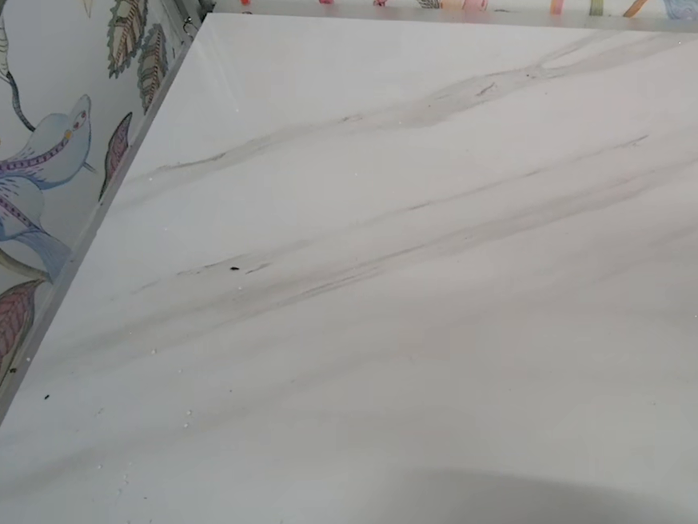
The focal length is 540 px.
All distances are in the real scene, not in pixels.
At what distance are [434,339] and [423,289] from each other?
36 millimetres

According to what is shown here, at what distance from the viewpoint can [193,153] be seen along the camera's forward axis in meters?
0.460

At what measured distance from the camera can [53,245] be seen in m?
0.480

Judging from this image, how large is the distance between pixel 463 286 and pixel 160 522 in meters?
0.211

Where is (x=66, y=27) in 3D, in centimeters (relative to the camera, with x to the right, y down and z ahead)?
(-20.8, -16.8, 48.1)

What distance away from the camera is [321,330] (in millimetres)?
354

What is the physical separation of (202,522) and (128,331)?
5.13 inches

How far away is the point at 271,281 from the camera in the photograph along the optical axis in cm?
38.2

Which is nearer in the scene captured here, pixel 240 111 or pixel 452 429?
pixel 452 429

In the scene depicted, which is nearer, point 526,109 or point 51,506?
point 51,506

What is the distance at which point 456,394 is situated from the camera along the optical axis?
1.023ft

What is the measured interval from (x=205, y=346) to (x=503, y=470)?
197 mm

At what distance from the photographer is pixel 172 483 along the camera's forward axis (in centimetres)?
32.3

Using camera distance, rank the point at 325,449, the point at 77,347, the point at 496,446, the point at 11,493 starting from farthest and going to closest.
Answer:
the point at 77,347, the point at 11,493, the point at 325,449, the point at 496,446

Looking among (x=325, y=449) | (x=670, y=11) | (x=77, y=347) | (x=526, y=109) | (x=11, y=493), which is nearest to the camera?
(x=325, y=449)

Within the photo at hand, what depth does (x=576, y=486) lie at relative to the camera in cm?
26.9

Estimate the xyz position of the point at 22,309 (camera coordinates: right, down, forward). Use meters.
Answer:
(-0.228, 0.034, 0.455)

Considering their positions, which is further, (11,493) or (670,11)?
(670,11)

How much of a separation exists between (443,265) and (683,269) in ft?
0.529

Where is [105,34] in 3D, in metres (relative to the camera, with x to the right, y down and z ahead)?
(-0.196, -0.179, 0.521)

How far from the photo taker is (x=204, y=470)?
0.323 metres

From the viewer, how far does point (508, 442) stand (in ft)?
0.954

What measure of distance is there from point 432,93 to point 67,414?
0.330 meters
